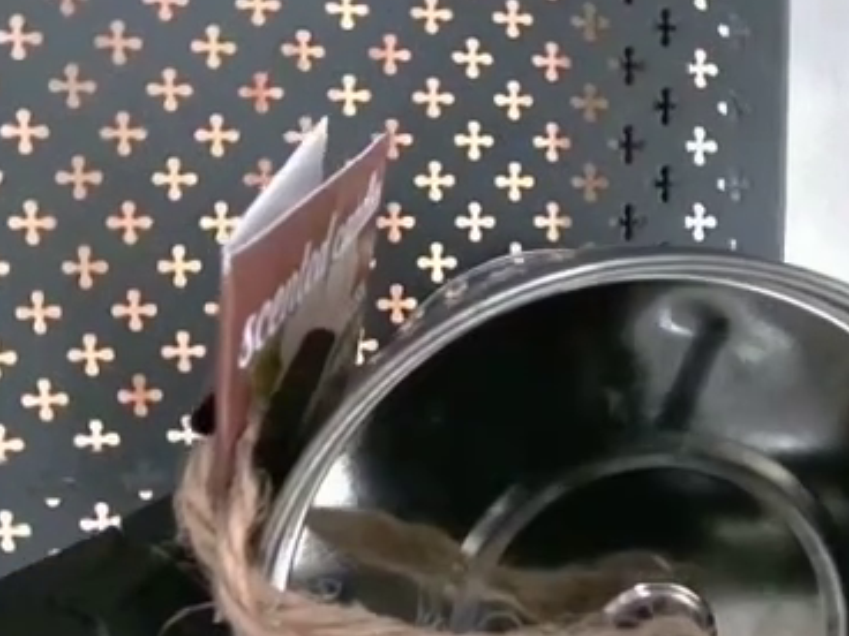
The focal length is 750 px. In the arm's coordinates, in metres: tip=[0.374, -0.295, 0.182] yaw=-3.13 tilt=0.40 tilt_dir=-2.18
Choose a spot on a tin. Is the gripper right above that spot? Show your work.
Tin: at (686, 515)
Spot straight below the gripper: (609, 454)
Gap right in the picture ≈ 0.003 m
Gap up in the picture ≈ -0.004 m
Picture right, in the arm's axes = (cos(yaw), sin(yaw)) = (cos(-3.13), sin(-3.13)) = (-1.000, -0.012)
Picture up, in the arm's axes = (-sin(yaw), cos(yaw)) = (0.012, -1.000)
Move = gap right · picture right + gap up · picture up = 0.003 · (-1.000, -0.012) + (-0.004) · (0.012, -1.000) = (-0.003, 0.004) m
New position = tip + move = (0.374, -0.295) + (-0.003, 0.004) = (0.371, -0.291) m
Distance to move = √((-0.003)² + 0.004²) = 0.005 m
Lined up (within 0.02 m)? 0.005 < 0.02, so yes
